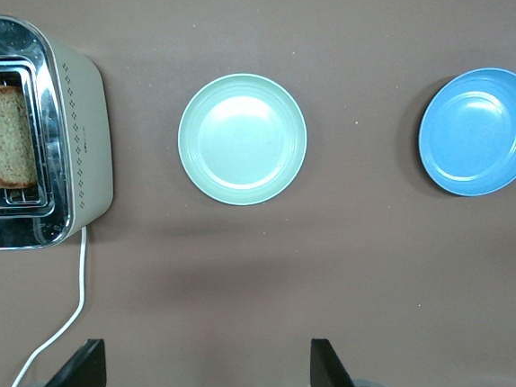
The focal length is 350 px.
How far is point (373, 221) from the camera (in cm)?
60.1
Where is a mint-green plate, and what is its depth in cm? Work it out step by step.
Location: (243, 129)
Edge pixels: (242, 74), (242, 204)
Span in pixels = 204 - 74 = 130 px
Physical span: about 19.9 cm
Distance = focal length * physical span / span in pixels = 350 * 19.9 / 130 = 53.6 cm
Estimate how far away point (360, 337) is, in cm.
64.9
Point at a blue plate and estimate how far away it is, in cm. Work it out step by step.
Location: (467, 143)
Edge pixels: (467, 72), (467, 195)
Span in pixels = 195 - 72 = 123 px
Physical span: about 19.4 cm
Distance = focal length * physical span / span in pixels = 350 * 19.4 / 123 = 55.2 cm
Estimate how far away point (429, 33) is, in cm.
53.7
